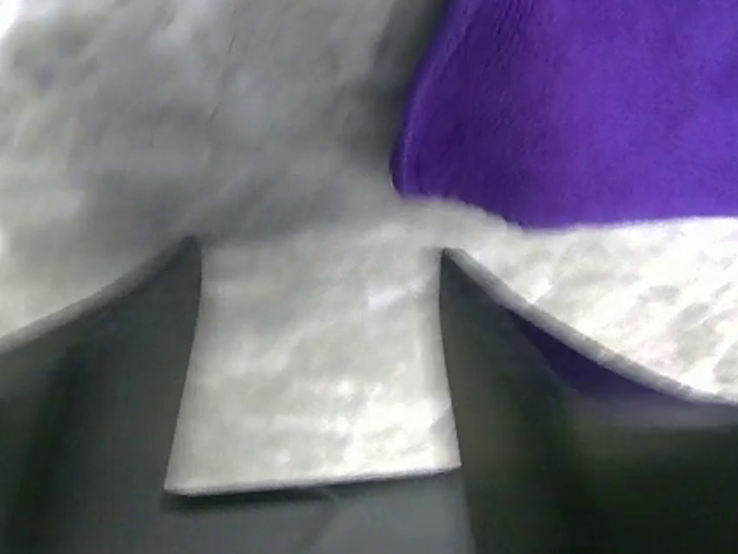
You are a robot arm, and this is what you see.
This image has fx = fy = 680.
Prompt: Check whether the towel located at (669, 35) sits less than 11cm away from the jaw tips. (Y/N)
Response: Y.

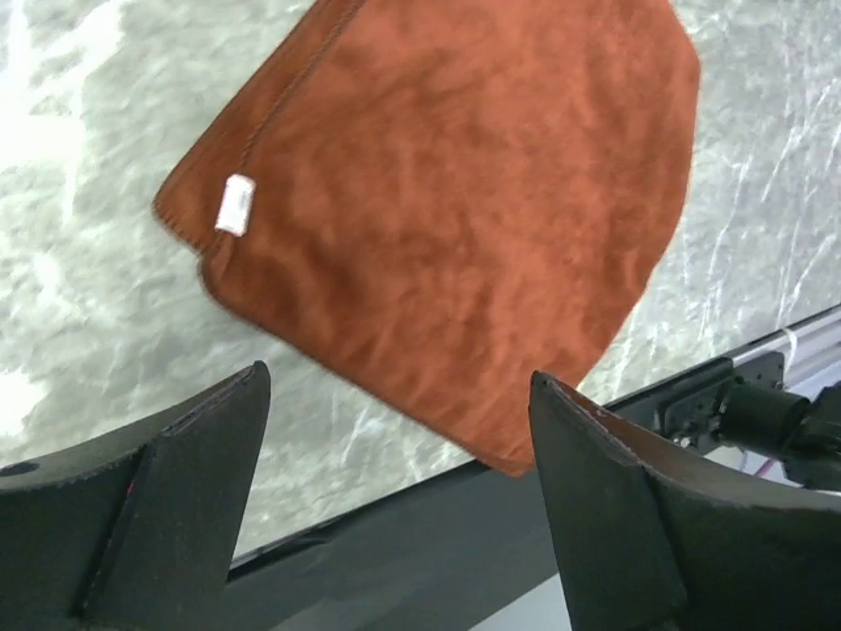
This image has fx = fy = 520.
Prompt: Check whether the white tag sits less than 20cm away from the jaw tips. (Y/N)
Response: Y.

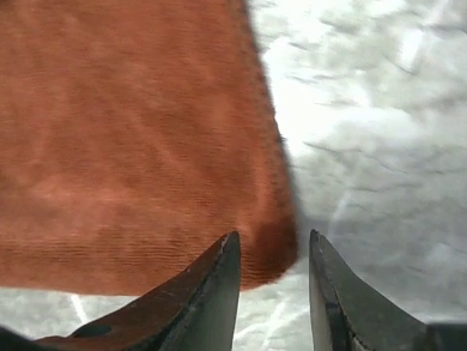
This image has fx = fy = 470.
Prompt: Check whether the marble sits less than 18cm away from the jaw tips. (Y/N)
Response: Y.

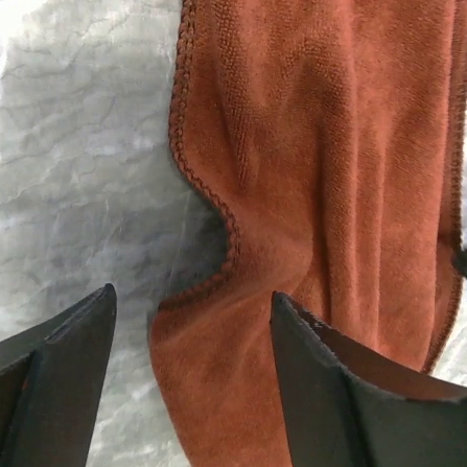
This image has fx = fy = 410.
Prompt: Check whether the rust-brown towel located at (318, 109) sits less than 4cm away from the jaw tips. (Y/N)
Response: N.

